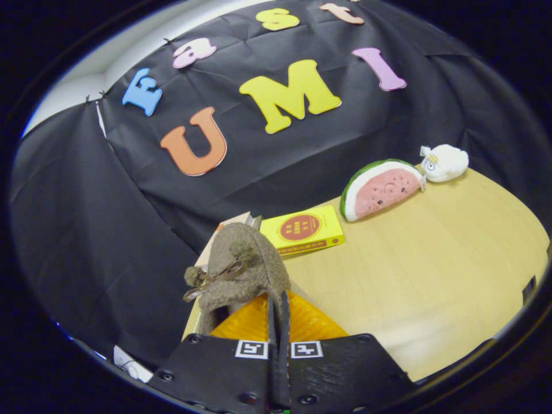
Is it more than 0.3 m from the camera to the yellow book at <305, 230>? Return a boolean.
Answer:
true
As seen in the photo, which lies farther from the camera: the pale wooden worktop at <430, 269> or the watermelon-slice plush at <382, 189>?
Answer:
the watermelon-slice plush
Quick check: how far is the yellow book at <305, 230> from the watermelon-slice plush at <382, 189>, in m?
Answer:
0.283 m
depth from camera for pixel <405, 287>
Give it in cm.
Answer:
28.4 cm
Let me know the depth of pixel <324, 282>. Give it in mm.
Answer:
426 mm
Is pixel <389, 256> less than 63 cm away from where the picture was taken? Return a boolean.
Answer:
true
